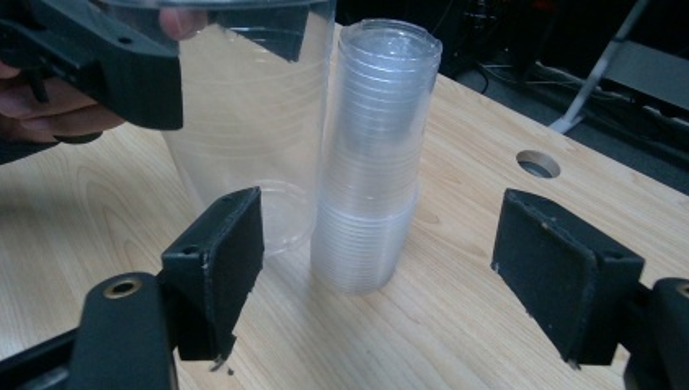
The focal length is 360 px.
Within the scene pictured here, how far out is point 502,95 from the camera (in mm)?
1725

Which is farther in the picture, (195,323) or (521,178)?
(521,178)

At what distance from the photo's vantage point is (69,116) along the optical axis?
171 millimetres

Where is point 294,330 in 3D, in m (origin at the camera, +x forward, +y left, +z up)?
(0.251, 0.035, -0.096)

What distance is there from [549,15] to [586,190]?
1.429 meters

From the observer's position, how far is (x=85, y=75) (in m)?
0.085

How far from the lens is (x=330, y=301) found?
0.882ft

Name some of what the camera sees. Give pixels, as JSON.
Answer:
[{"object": "held cup", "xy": [250, 129]}]

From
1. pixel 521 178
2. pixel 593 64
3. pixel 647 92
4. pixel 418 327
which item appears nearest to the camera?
pixel 418 327

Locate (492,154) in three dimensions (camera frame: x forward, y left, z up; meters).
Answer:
(0.413, -0.172, 0.048)

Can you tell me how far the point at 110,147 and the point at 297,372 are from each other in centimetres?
30.6

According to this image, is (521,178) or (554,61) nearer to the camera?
(521,178)

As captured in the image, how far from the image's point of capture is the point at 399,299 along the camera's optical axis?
0.899ft

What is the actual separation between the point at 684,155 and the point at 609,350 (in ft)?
6.444

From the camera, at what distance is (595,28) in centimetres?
165.4

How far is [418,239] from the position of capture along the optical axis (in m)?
0.317

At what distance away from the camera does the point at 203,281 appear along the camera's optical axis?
68 millimetres

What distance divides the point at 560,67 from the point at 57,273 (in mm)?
2194
